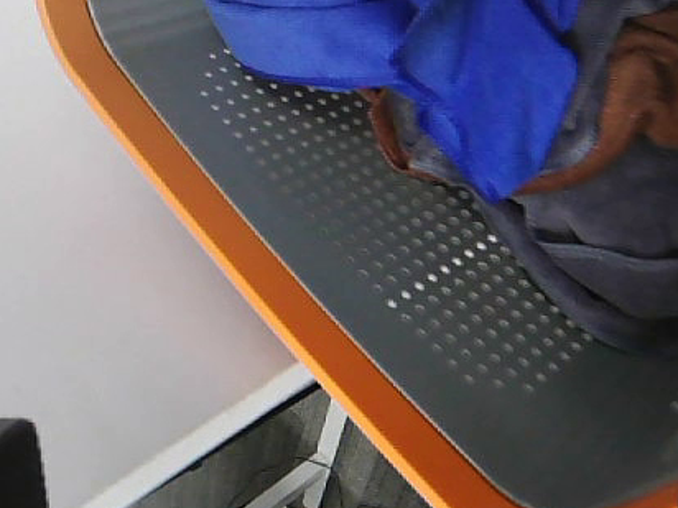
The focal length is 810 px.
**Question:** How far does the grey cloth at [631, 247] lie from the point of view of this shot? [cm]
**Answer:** ~37.1 cm

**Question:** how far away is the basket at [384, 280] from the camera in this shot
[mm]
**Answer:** ~410 mm

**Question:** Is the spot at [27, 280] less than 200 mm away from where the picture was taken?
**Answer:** no

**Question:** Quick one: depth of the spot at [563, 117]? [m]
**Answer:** ~0.374 m

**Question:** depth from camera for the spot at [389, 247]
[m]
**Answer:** ~0.424 m

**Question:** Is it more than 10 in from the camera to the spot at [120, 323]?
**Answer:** yes

